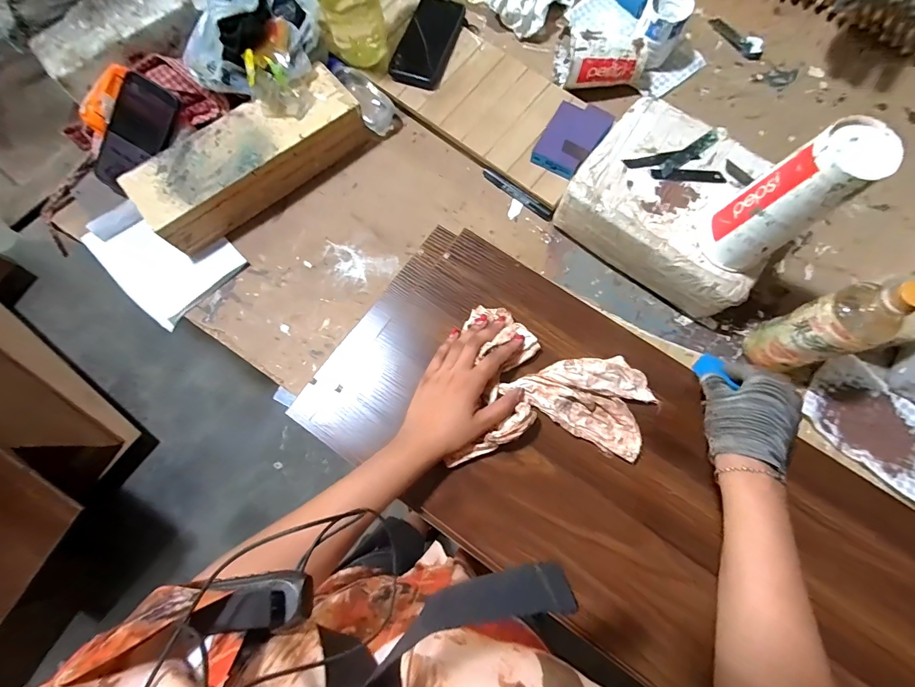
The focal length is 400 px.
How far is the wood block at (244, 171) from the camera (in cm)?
61.4
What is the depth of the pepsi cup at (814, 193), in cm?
43.5
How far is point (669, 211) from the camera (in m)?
0.532
